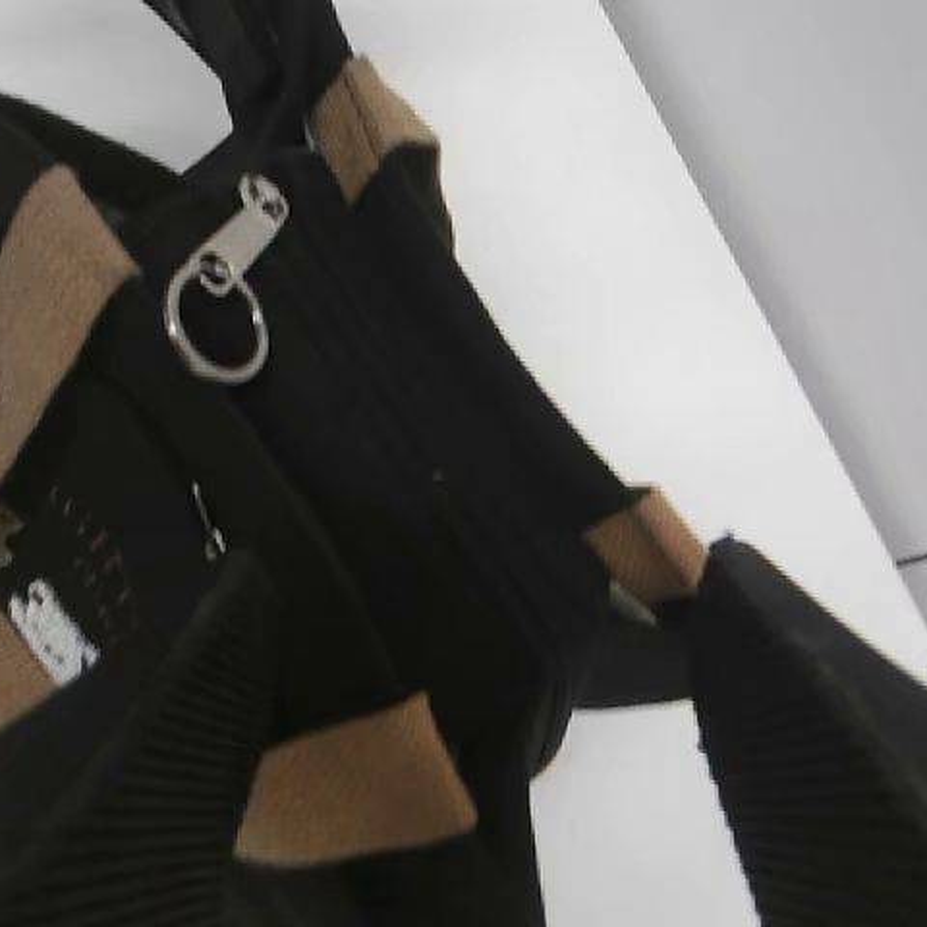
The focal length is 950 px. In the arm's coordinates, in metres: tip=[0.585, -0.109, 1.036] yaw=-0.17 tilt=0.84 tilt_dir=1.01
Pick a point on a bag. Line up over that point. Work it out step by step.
Bag: at (226, 396)
Where the gripper would land: (332, 675)
Gap right in the picture ≈ -0.024 m
Gap up in the picture ≈ 0.054 m
Picture right, in the arm's axes = (cos(yaw), sin(yaw)) = (cos(-0.17), sin(-0.17)) = (0.986, -0.169)
Picture up, in the arm's axes = (-sin(yaw), cos(yaw)) = (0.169, 0.986)
Move = gap right × picture right + gap up × picture up = -0.024 × (0.986, -0.169) + 0.054 × (0.169, 0.986) = (-0.015, 0.057) m
New position = tip + move = (0.585, -0.109) + (-0.015, 0.057) = (0.570, -0.052) m
Distance to move = √((-0.015)² + 0.057²) = 0.059 m
Already lined up (within 0.02 m)? 0.059 ≥ 0.02, so no
